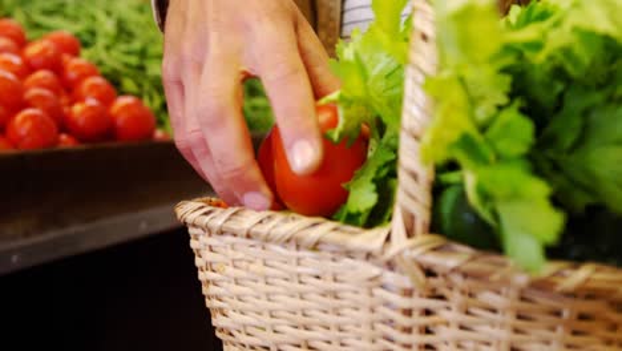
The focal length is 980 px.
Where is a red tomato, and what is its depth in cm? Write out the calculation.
Location: (327, 174)
Endpoints: (293, 210), (336, 109)
Span in the image = √((336 − 293)² + (210 − 109)²) = 110 px
Real span ≈ 6.8 cm
Distance from the camera = focal length × real span ÷ span in the image = 980 × 6.8 ÷ 110 = 60.6 cm
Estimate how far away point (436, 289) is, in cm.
51.0
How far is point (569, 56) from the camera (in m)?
0.507
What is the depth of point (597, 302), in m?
0.487
